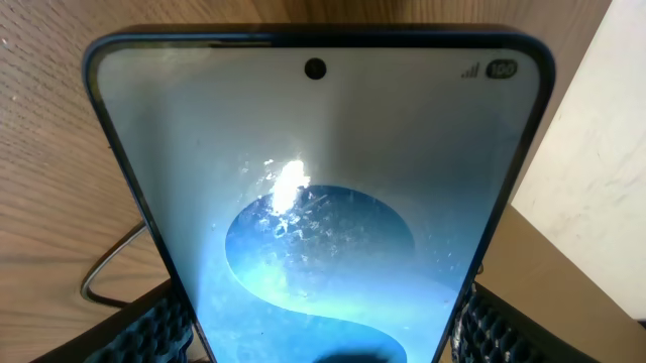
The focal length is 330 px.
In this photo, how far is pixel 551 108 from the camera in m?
0.504

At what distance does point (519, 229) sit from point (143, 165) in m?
0.961

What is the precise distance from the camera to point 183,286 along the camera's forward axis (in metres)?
0.085

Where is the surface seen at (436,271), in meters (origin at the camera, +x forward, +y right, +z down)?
(0.079, 0.027, 0.022)

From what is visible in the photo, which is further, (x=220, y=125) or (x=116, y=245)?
(x=116, y=245)

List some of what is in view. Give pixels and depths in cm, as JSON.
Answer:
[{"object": "phone", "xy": [323, 202], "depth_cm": 7.0}]

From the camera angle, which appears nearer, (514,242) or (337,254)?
(337,254)

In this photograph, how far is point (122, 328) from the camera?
6.4cm

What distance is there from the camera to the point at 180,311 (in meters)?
0.086

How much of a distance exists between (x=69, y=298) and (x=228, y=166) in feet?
0.964

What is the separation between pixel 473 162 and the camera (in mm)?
63

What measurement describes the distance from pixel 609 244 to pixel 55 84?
2.751 feet

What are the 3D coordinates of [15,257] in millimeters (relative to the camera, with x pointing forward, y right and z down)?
(209, -199, 49)

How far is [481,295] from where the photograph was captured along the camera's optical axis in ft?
0.265

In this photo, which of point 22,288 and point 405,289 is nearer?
point 405,289

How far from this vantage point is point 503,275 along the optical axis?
820 millimetres

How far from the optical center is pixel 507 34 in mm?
52
